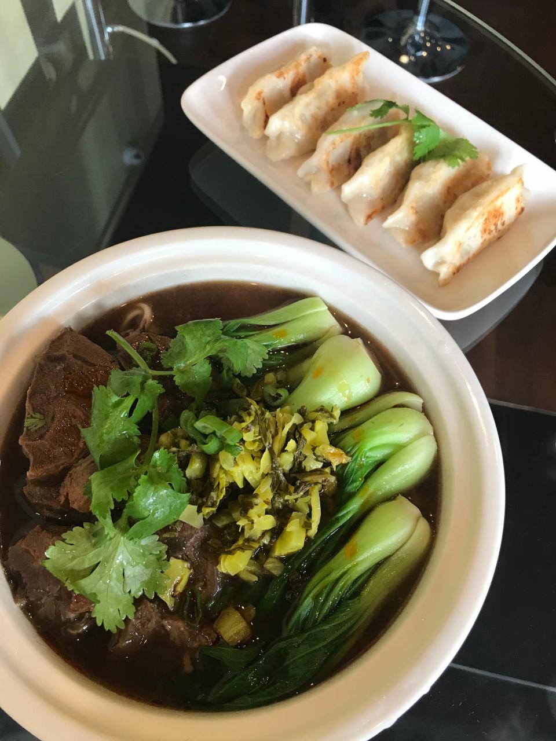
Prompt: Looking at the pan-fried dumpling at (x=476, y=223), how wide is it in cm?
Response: 3.2

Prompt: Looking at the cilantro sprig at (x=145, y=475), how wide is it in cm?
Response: 7.1

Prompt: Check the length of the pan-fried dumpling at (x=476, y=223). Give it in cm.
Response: 8.2

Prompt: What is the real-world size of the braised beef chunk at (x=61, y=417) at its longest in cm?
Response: 8.4

